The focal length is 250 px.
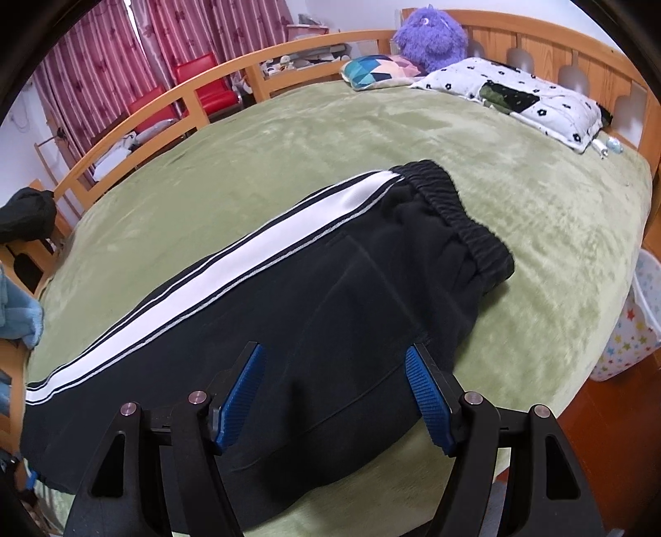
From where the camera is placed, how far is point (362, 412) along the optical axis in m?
0.146

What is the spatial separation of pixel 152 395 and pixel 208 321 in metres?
0.102

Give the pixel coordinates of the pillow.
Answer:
(533,103)

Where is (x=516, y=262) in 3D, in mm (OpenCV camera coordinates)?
(186, -20, 214)

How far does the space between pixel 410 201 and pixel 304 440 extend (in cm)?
20.0

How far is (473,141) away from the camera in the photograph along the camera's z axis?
380 mm

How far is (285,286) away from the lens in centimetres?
21.6

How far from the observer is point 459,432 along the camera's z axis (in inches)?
2.40

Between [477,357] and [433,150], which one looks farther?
[433,150]

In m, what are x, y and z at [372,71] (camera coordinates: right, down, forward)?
(0.138, -0.786, 0.707)

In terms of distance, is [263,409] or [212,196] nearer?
[263,409]

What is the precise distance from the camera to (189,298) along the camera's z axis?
0.787 feet

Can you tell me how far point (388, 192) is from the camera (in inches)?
8.44

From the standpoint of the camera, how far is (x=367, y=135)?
17.61 inches

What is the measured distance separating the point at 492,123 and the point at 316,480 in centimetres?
71.2

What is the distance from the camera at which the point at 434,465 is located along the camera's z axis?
13.4cm

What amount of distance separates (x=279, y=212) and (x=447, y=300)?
26.2 centimetres

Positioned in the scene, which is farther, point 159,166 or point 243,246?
point 159,166

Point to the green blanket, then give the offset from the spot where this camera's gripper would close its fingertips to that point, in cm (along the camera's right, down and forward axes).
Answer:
(314, 136), offset (-4.7, -35.4, 36.6)
